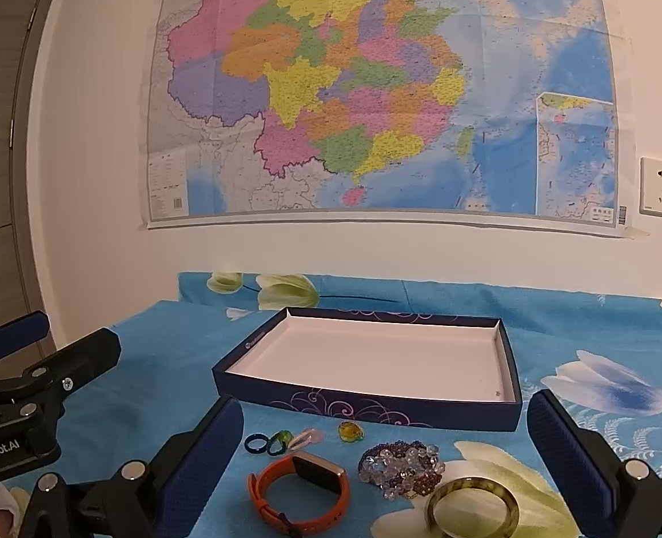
### Pixel 521,304 is how far from the camera?
~459 mm

### Give an estimate of the distance between pixel 628,437 and pixel 266,311.
~515 mm

### From where the camera sits, does pixel 590,345 lie nearer than pixel 266,311? Write 1 for yes and 0 for no.
1

### Depth order question: does pixel 136,100 come after pixel 503,204 going away from the camera? Write 1 for yes and 0 for no.
1

### What distance separates pixel 529,502 from the camera?
~169 mm

### Estimate the real-world distance between pixel 590,345 and pixel 529,502.
~286 mm

### What depth would a depth sensor at the camera report for pixel 628,437?
~195 mm

